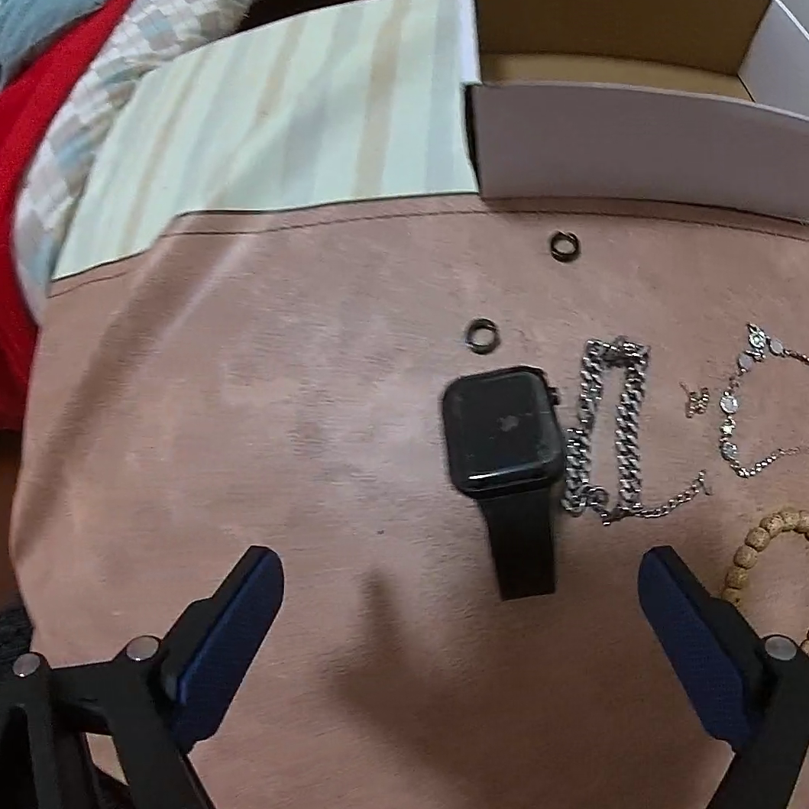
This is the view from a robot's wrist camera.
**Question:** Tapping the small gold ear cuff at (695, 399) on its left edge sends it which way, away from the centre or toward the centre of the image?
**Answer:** away from the centre

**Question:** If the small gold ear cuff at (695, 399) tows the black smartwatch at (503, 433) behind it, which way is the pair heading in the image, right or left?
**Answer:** right

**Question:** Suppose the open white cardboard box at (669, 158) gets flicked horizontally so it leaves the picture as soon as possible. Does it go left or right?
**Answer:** right

